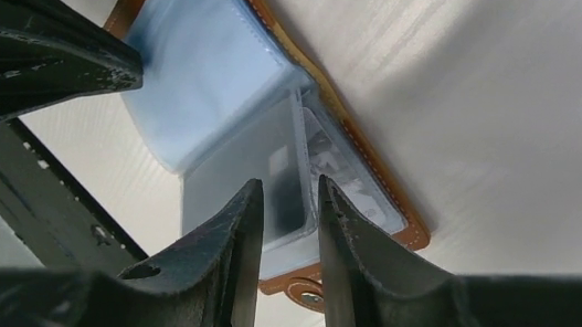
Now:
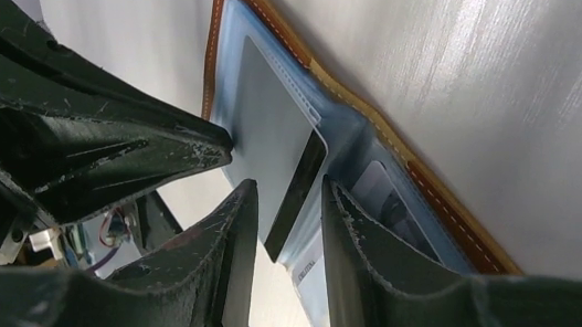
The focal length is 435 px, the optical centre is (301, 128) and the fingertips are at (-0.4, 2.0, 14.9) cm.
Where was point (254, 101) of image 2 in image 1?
[188, 36]
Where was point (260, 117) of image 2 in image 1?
[191, 52]
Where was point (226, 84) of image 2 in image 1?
[155, 12]
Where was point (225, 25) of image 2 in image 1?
out of view
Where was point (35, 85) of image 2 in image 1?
out of view
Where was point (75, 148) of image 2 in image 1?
out of view
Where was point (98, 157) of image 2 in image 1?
[7, 69]
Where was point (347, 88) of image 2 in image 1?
[303, 53]
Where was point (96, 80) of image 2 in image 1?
out of view
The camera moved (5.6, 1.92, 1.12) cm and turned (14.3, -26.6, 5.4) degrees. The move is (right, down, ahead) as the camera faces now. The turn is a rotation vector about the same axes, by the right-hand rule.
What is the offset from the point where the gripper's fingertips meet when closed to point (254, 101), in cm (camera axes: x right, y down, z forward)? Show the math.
Same point in image 1: (188, 36)
Lens distortion: small
With the camera's turn undone = (188, 36) rotated by (-14.3, 26.6, -5.4) degrees = (392, 149)
Parallax in x = 392 - 254 = 138 px
Pixels from centre = 392 - 301 = 91 px
Depth = (focal length * move right - pixels from centre * move ahead) / parallax = (435 * 5.6 - 91 * 1.12) / 138 = (2436 - 101.92) / 138 = 2334.08 / 138 = 16.9 cm
Right of the camera = (x - centre x) * depth / focal length = (254 - 301) * 16.9 / 435 = -1.8 cm
Down from the camera = (y - centre y) * depth / focal length = (101 - 128) * 16.9 / 435 = -1.0 cm
Offset = (right, down, depth) - fingertips = (-1.8, -1.0, 16.9) - (-0.4, 2.0, 14.9) = (-1.4, -3.0, 2.0) cm
Would closing now pinch that exact spot? no
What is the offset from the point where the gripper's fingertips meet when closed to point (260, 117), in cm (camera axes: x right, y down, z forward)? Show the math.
Same point in image 1: (191, 52)
Lens distortion: small
With the camera's turn undone = (191, 52) rotated by (-14.3, 26.6, -5.4) degrees = (396, 164)
Parallax in x = 396 - 260 = 136 px
Pixels from centre = 396 - 301 = 95 px
Depth = (focal length * move right - pixels from centre * move ahead) / parallax = (435 * 5.6 - 95 * 1.12) / 136 = (2436 - 106.4) / 136 = 2329.6 / 136 = 17.1 cm
Right of the camera = (x - centre x) * depth / focal length = (260 - 301) * 17.1 / 435 = -1.6 cm
Down from the camera = (y - centre y) * depth / focal length = (117 - 128) * 17.1 / 435 = -0.4 cm
Offset = (right, down, depth) - fingertips = (-1.6, -0.4, 17.1) - (-0.4, 2.0, 14.9) = (-1.2, -2.4, 2.2) cm
Would closing now pinch that exact spot? no
